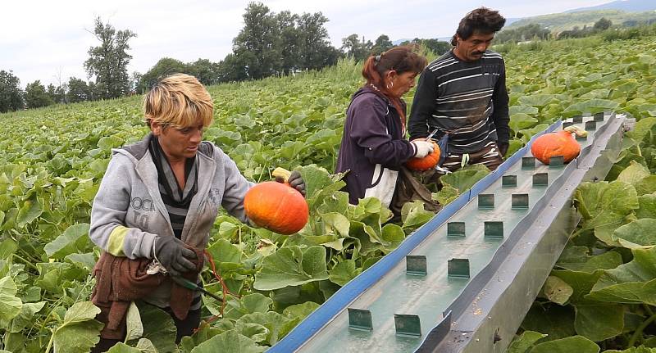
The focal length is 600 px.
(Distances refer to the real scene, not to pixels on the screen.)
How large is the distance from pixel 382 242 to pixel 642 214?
0.98 metres

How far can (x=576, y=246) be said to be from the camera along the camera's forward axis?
220 centimetres

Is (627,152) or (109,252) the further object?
(627,152)

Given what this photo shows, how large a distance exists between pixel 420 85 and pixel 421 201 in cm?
88

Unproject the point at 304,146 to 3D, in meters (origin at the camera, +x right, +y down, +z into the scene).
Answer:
(-0.19, -0.24, 4.86)

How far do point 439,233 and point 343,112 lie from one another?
5649 millimetres

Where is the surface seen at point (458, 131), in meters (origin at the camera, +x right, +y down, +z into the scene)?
(0.82, -0.28, 3.80)

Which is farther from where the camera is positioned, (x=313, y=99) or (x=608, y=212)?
(x=313, y=99)

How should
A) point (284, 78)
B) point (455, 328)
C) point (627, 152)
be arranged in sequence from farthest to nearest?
1. point (284, 78)
2. point (627, 152)
3. point (455, 328)

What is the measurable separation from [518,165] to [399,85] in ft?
2.60

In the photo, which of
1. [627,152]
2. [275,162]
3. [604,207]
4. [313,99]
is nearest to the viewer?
[604,207]

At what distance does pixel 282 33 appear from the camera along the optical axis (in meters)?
68.5

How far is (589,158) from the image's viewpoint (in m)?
2.57

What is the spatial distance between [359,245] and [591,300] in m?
0.99

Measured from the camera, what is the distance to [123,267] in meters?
2.00

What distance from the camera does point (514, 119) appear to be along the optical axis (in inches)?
180

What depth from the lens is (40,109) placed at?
3856 centimetres

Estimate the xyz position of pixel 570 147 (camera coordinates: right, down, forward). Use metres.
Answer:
(1.04, -0.12, 2.59)

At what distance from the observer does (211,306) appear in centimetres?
247

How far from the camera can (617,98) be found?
5137 millimetres

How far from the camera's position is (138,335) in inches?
77.0

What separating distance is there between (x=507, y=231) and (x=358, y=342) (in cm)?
71

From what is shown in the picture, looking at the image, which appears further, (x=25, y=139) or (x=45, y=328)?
(x=25, y=139)
